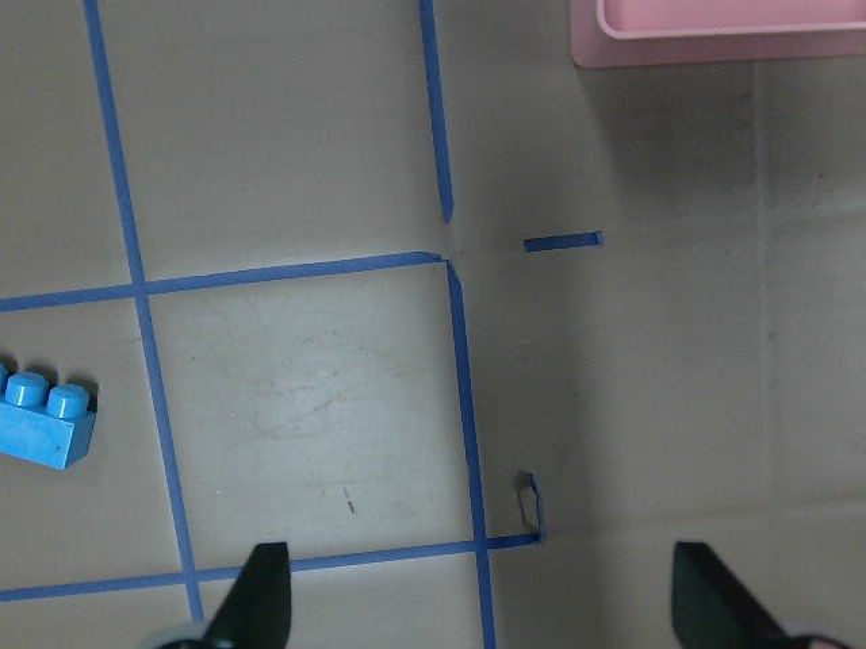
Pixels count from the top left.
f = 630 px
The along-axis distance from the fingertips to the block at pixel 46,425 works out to 29.9cm.
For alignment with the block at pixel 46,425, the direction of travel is left.
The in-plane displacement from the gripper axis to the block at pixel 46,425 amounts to 30.5cm to the left and 5.0cm down.
